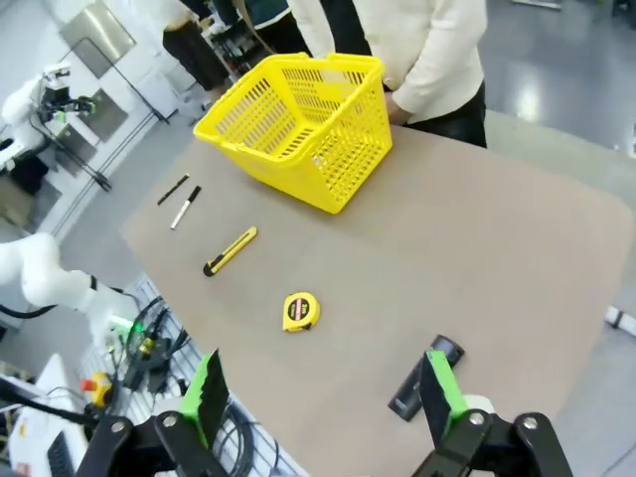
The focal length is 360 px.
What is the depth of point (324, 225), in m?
0.661
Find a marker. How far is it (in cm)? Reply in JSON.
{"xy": [197, 189], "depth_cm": 92.6}
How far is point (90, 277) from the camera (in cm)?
89.1
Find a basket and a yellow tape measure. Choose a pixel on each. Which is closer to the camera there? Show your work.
Basket: pixel (303, 121), depth ≈ 83.7 cm
Yellow tape measure: pixel (301, 313), depth ≈ 56.0 cm
Comparison: 56.0 < 83.7
Closer to the camera: yellow tape measure
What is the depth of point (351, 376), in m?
0.491
